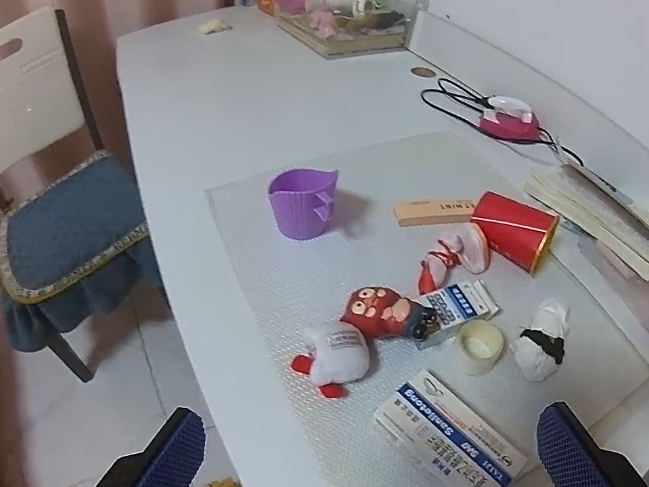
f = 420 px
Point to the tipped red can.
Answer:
x=514, y=229
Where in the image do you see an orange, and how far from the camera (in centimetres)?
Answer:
I can't answer that: there isn't an orange in the photo.
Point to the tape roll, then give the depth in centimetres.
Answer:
x=480, y=346, 33.9 cm
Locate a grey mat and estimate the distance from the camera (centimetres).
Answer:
x=250, y=257, 39.3 cm
